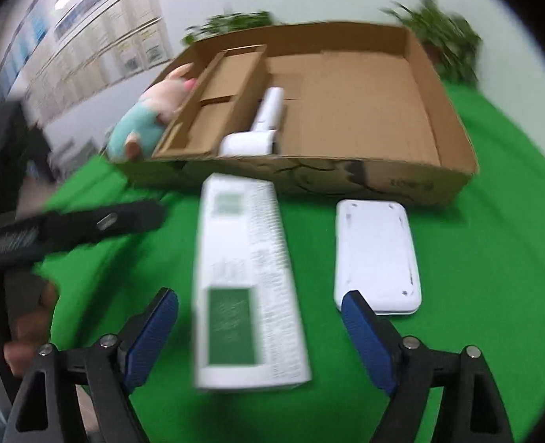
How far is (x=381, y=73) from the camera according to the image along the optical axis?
0.313 metres

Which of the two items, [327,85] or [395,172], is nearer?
[395,172]

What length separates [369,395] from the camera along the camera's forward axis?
0.118 meters

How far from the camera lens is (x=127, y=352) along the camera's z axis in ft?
0.202

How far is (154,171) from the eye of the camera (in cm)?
24.7

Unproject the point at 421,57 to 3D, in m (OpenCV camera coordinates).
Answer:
(0.226, -0.241, 0.245)

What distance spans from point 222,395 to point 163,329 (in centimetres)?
9.1

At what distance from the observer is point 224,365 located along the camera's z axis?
116 mm

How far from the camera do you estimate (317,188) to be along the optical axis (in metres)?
0.222

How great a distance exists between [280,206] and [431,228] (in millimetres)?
151

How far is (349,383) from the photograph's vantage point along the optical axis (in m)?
0.128

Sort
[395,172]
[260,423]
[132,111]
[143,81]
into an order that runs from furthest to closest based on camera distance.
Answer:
[143,81] > [132,111] > [395,172] > [260,423]

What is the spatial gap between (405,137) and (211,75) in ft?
0.939

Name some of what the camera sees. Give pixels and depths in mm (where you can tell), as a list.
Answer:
- flat white case (374, 255): 165 mm
- long white carton (249, 287)

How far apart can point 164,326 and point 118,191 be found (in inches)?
11.80

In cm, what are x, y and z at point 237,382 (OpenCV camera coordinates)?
(-1.8, 8.8, 11.0)

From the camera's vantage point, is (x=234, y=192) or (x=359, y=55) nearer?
(x=234, y=192)

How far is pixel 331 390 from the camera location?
0.127 m
